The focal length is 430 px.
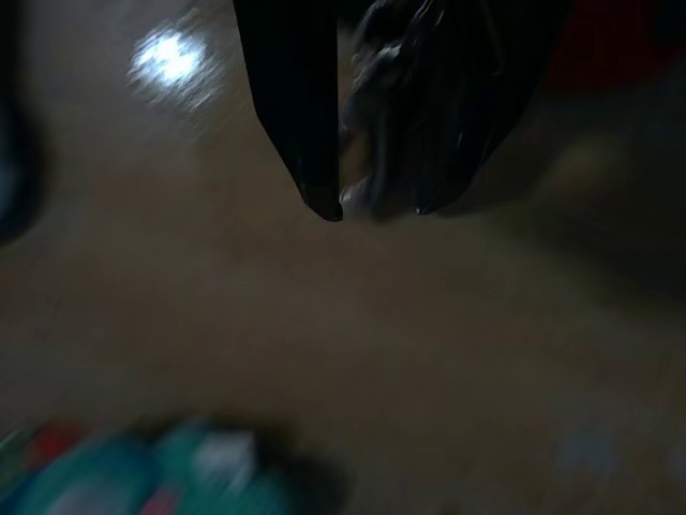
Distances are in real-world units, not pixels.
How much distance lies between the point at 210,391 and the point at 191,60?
11.1cm

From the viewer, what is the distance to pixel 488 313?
0.132m

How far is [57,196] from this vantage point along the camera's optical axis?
14.2cm

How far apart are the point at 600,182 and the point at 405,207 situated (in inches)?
2.12

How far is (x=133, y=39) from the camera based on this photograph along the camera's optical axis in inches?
4.82

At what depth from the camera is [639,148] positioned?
11.2 centimetres

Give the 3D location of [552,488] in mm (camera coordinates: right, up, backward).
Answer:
(75, -80, -149)

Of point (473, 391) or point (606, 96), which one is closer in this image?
point (606, 96)

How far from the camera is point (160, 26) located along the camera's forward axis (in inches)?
4.73

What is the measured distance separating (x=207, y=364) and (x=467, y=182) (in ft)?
0.363

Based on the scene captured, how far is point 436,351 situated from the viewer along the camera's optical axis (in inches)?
5.45

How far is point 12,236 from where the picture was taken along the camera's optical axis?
14.8 cm

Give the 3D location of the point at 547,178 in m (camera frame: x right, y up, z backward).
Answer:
(0.057, 0.024, -0.117)

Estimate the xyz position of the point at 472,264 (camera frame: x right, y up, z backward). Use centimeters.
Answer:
(3.9, 0.0, -12.8)

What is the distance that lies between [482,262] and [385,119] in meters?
0.052

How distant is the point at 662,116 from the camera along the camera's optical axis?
0.109 metres

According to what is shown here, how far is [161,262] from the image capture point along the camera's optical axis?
14.3cm

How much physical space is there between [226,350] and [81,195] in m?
0.071

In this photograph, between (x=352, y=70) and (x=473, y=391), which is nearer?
(x=352, y=70)
